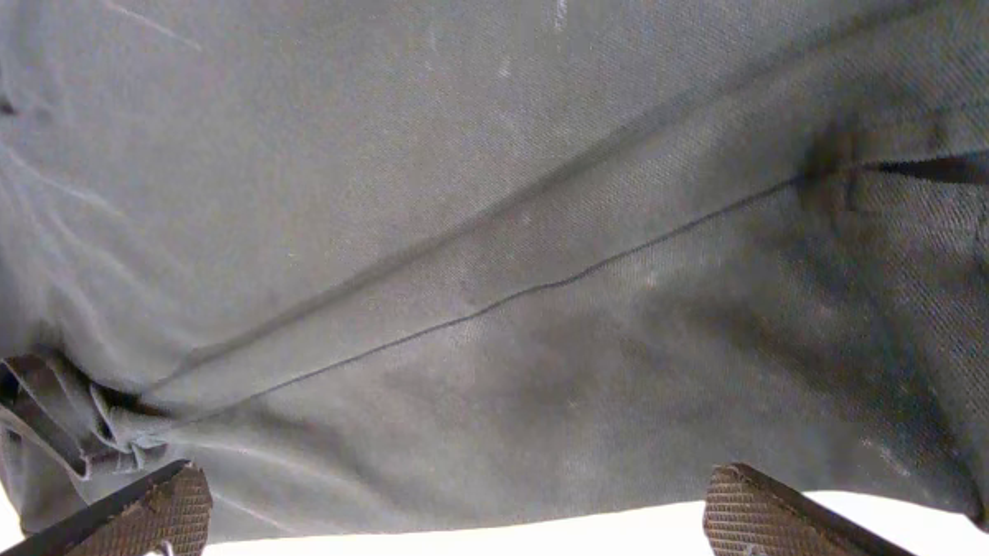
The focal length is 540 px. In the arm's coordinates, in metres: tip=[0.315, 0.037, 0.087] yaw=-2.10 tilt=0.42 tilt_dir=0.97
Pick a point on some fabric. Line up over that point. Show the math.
Fabric: pixel (459, 263)
Going straight down, the gripper lands at: (579, 298)
Gap right in the image ~ -0.044 m
Gap up in the image ~ 0.006 m
Image right, in the arm's axes = (cos(yaw), sin(yaw)) = (cos(-2.10), sin(-2.10)) = (-0.505, -0.863)
Image up, in the arm's axes = (-sin(yaw), cos(yaw)) = (0.863, -0.505)
Move = gap right * image right + gap up * image up = -0.044 * (-0.505, -0.863) + 0.006 * (0.863, -0.505) = (0.027, 0.035) m
Target = tip + move = (0.315, 0.037) + (0.027, 0.035) = (0.342, 0.072) m
Length of the move = sqrt(0.027**2 + 0.035**2) = 0.044 m
Lined up already (within 0.02 m)? 0.044 >= 0.02, so no
